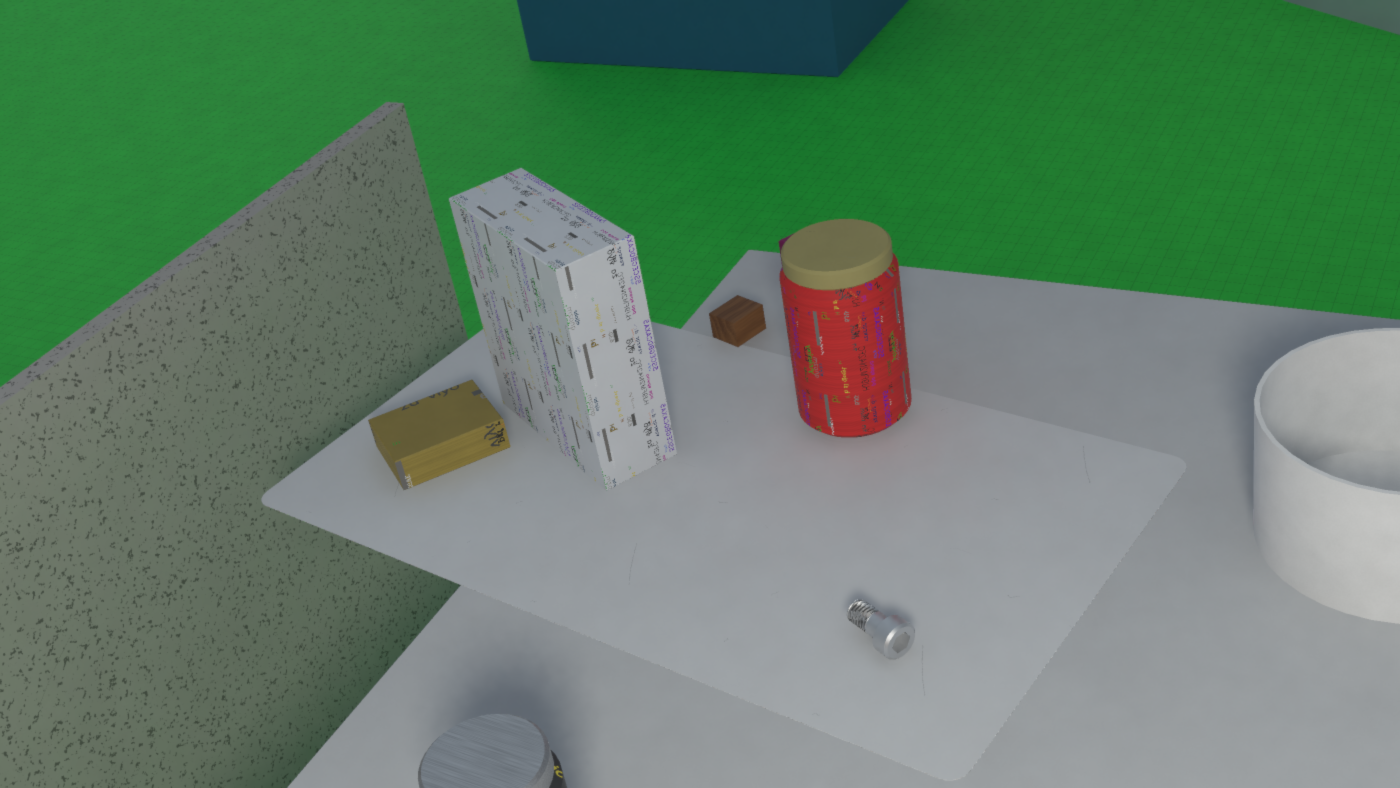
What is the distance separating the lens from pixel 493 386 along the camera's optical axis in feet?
4.261

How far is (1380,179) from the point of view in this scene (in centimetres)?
301.9

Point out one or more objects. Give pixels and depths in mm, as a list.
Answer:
- bolt [882, 629]: 965 mm

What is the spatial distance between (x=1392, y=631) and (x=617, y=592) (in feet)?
1.541

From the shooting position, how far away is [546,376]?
116.2cm

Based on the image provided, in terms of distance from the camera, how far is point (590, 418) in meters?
1.124

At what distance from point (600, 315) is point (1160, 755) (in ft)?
1.491

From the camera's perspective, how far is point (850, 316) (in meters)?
1.104

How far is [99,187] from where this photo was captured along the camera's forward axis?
391.3 centimetres

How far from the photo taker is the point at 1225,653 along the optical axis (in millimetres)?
938

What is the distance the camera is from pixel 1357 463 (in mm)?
1053

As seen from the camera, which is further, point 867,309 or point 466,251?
point 466,251

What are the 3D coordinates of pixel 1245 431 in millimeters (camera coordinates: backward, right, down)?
(-1105, 370, 25)

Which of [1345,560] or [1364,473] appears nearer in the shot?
[1345,560]

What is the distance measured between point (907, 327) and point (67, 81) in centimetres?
391.4

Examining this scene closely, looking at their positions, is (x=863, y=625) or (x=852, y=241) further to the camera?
(x=852, y=241)

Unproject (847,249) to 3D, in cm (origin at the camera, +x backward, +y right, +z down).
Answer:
(-111.2, 10.1, -9.9)

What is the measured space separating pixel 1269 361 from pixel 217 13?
4290mm
